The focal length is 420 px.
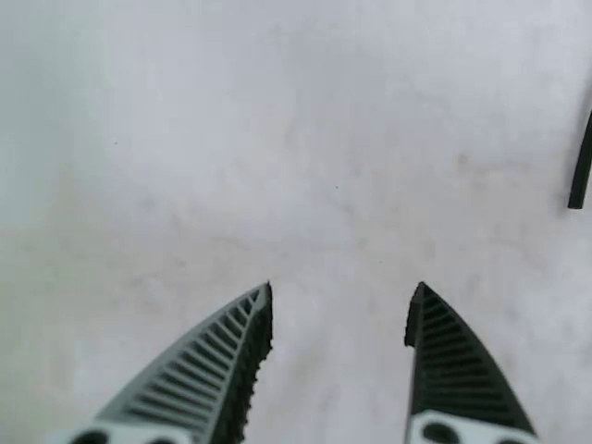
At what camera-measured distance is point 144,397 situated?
85 mm

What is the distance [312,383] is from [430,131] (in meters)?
0.110

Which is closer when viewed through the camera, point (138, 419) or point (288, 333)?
point (138, 419)

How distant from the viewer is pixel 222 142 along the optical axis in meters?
0.172

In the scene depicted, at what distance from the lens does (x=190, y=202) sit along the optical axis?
0.172 m

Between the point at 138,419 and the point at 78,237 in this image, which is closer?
the point at 138,419

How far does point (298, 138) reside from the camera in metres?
0.169

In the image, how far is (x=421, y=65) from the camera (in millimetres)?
167

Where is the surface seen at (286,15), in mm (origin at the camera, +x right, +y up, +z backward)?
(-4, 84, -171)

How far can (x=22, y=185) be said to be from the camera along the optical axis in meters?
0.177

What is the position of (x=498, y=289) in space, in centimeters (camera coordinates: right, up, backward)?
(7.8, -2.6, -16.2)

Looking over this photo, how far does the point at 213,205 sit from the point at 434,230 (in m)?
0.089

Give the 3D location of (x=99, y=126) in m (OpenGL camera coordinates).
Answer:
(-0.082, 0.040, -0.176)

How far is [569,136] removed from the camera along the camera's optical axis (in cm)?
16.2

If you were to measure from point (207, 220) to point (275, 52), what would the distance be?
74 millimetres

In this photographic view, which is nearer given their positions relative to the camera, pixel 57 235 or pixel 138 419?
pixel 138 419

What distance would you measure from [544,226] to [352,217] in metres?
0.073

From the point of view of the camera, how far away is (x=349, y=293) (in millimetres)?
166

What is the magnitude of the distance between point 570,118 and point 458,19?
58mm

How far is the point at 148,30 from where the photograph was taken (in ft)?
0.575

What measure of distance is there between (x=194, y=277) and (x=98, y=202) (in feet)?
0.169
